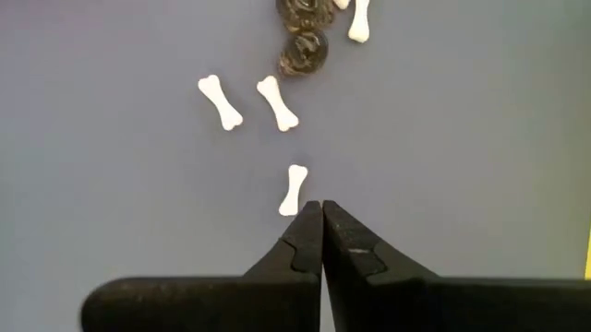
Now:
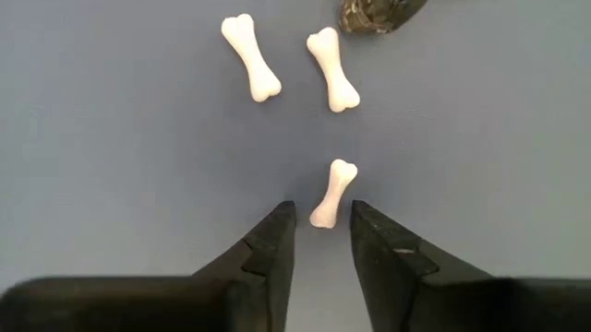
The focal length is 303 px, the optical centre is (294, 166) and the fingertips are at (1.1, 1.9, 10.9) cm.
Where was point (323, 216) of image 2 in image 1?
[288, 207]
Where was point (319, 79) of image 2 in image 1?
[268, 110]
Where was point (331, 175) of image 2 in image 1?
[290, 176]
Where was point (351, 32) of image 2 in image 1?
[285, 77]
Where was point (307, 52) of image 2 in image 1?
[258, 93]
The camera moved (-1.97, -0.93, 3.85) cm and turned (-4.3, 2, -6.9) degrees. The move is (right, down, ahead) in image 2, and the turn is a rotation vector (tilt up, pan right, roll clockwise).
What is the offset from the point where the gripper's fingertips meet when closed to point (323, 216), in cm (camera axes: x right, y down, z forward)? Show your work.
Match in image 1: (288, 207)
Lens distortion: small
Without the rotation = (288, 207) rotated by (4.3, -2, 6.9) degrees = (274, 182)
Shift in x = 274 − 323 = -49 px
Pixels from centre = 274 − 294 = -20 px
Depth = (focal length × move right − pixels from centre × move ahead) / shift = (303 × (-1.97) − (-20) × 3.85) / (-49) = (-596.91 − (-77)) / (-49) = -519.91 / (-49) = 10.6 cm
Right of the camera = (x − centre x) × depth / focal length = (323 − 294) × 10.6 / 303 = 1.0 cm
Down from the camera = (y − centre y) × depth / focal length = (216 − 166) × 10.6 / 303 = 1.7 cm
From the fingertips = (right, down, depth) − fingertips = (1.0, 1.7, 10.6) − (1.1, 1.9, 10.9) = (-0.1, -0.2, -0.3) cm
Would the fingertips close on that exact spot? yes
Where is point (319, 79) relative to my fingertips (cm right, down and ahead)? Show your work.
Match in image 1: (268, 110)
Lens distortion: small
Without the rotation = (268, 110) rotated by (4.3, -2, 6.9) degrees = (265, 82)
Shift in x = 265 − 319 = -54 px
Pixels from centre = 265 − 294 = -29 px
Depth = (focal length × move right − pixels from centre × move ahead) / shift = (303 × (-1.97) − (-29) × 3.85) / (-54) = (-596.91 − (-111.65)) / (-54) = -485.26 / (-54) = 9.0 cm
Right of the camera = (x − centre x) × depth / focal length = (319 − 294) × 9.0 / 303 = 0.7 cm
Down from the camera = (y − centre y) × depth / focal length = (79 − 166) × 9.0 / 303 = -2.6 cm
From the fingertips = (right, down, depth) − fingertips = (0.7, -2.6, 9.0) − (1.1, 1.9, 10.9) = (-0.4, -4.5, -1.9) cm
Would the fingertips close on that exact spot? no
